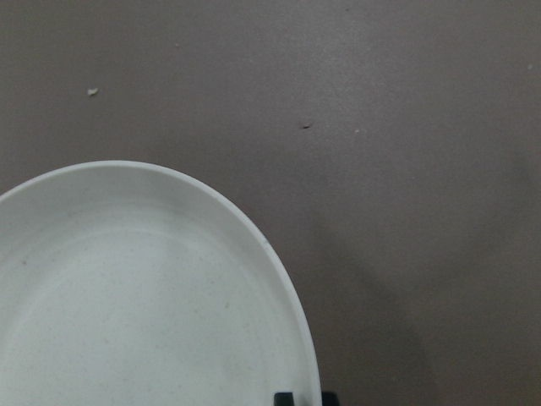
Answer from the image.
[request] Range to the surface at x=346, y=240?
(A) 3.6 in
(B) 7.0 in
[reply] B
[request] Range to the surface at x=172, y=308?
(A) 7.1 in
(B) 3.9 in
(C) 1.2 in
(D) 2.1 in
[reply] A
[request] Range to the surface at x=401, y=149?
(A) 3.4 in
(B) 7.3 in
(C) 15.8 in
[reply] B
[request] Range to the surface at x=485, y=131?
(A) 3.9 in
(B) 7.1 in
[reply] B
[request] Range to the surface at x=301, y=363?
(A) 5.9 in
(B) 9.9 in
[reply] A
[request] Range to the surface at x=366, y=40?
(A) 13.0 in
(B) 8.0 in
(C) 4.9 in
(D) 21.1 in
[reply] B
